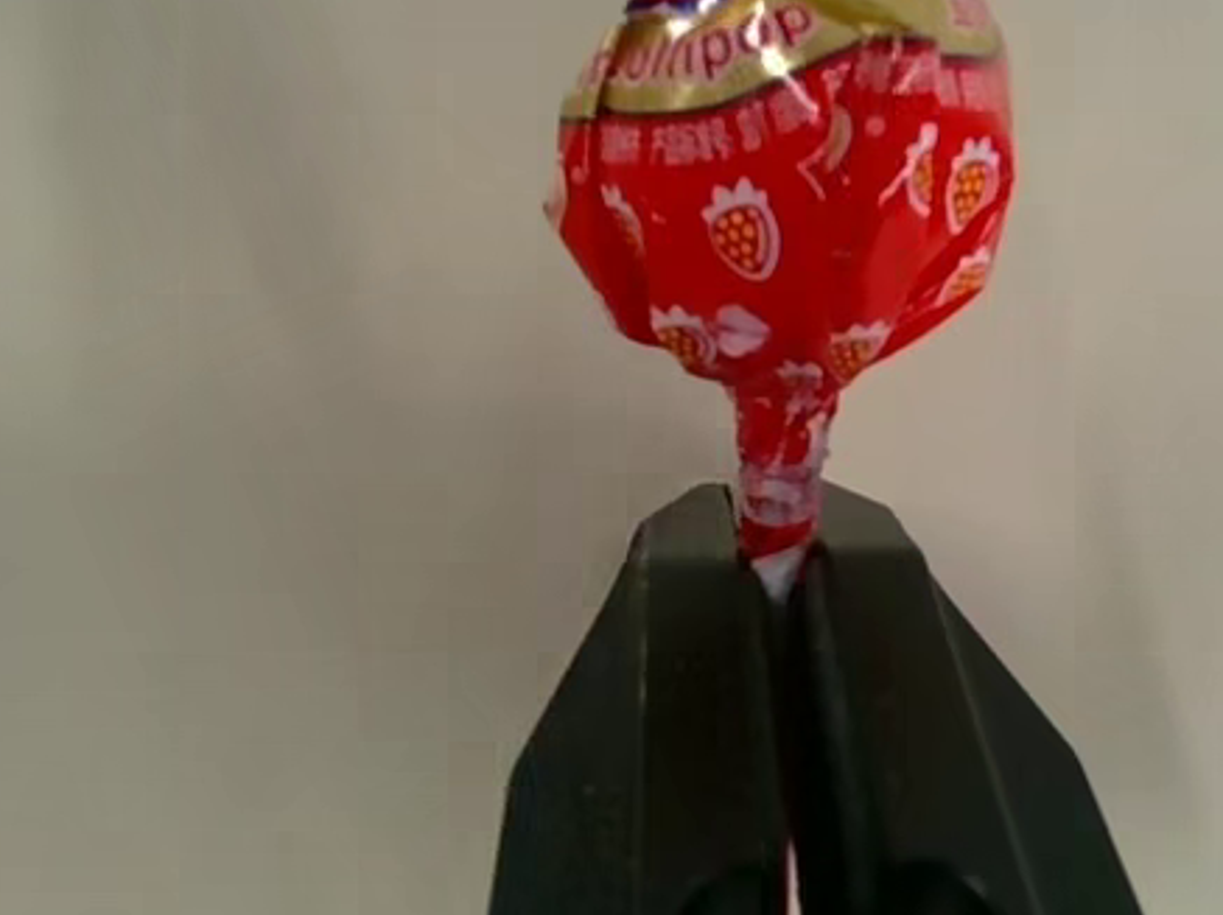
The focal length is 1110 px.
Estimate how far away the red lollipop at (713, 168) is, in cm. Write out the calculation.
True size ≈ 2.8 cm
Edge pixels: (583, 78), (939, 325)
Apparent size = √((939 - 583)² + (325 - 78)²) = 433 px
Depth = focal length × true size / apparent size = 1110 × 2.8 / 433 = 7.2 cm
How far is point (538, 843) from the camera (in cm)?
6.2
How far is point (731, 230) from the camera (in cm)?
6.8
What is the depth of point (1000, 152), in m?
0.07
